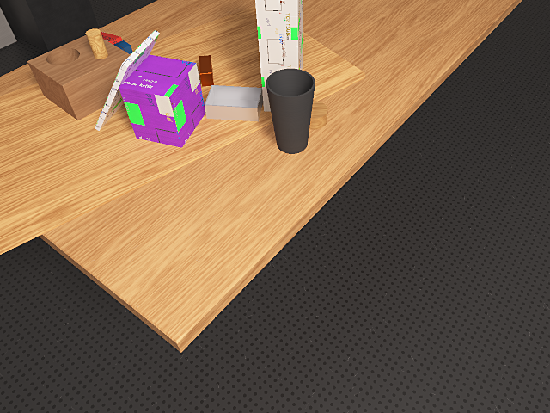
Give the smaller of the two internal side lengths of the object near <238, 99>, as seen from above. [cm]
approx. 5.1 cm

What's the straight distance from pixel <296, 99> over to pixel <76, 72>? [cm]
approx. 36.9 cm

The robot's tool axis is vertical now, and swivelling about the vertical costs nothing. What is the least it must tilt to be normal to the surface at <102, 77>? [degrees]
approx. 90 degrees

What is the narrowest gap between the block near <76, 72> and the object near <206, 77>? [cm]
approx. 10.9 cm

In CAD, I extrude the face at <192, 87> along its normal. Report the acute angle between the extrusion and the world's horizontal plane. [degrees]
approx. 0 degrees

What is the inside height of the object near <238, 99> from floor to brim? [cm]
approx. 2.5 cm

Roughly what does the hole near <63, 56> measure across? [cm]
approx. 5.1 cm

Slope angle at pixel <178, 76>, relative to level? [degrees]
approx. 1 degree

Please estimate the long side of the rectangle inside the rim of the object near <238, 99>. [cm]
approx. 8.2 cm

